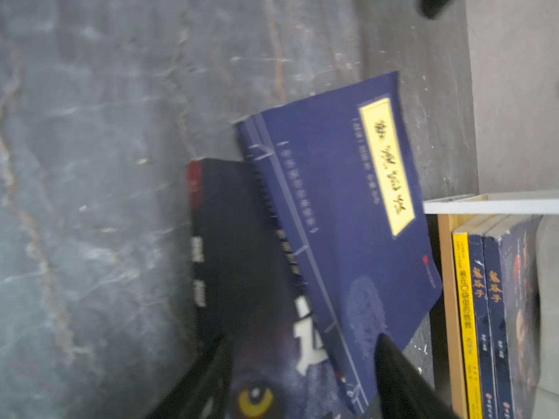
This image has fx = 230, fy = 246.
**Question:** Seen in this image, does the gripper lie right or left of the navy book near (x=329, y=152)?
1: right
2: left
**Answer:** 2

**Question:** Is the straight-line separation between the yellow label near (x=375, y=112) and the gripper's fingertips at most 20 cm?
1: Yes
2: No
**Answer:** 1

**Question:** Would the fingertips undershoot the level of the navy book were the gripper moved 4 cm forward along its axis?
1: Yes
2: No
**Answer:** 1

